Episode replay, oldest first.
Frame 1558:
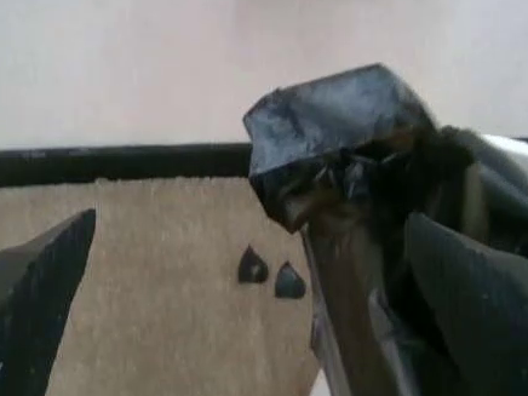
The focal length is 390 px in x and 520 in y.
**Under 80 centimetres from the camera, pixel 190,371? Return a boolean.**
true

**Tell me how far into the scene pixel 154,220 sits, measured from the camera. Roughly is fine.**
58 centimetres

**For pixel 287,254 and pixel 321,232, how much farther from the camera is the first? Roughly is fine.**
29 centimetres

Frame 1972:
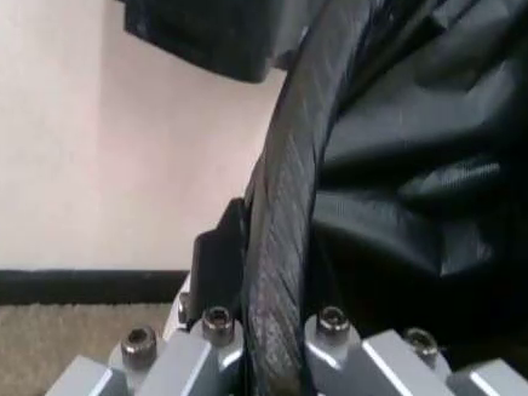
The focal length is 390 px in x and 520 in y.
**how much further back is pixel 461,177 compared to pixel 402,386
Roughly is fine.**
9 centimetres

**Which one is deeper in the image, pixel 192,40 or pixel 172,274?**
pixel 172,274

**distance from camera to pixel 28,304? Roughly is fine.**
51 centimetres

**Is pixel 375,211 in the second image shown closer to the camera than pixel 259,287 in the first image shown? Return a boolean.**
true

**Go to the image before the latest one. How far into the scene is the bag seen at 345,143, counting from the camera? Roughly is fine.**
27 centimetres

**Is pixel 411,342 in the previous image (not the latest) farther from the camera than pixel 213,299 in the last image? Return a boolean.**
true

